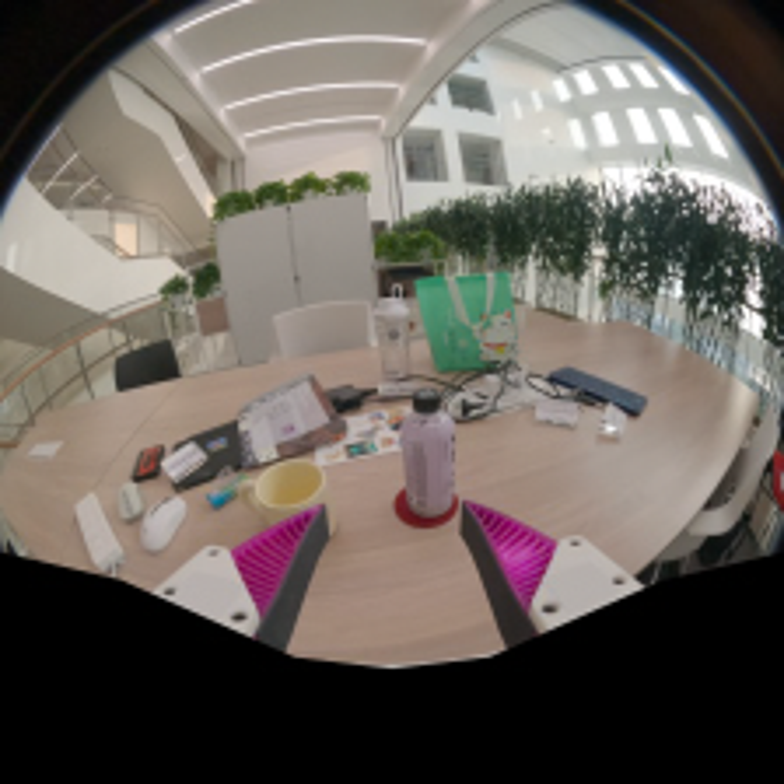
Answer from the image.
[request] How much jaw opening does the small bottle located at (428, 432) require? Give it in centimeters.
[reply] 5.7
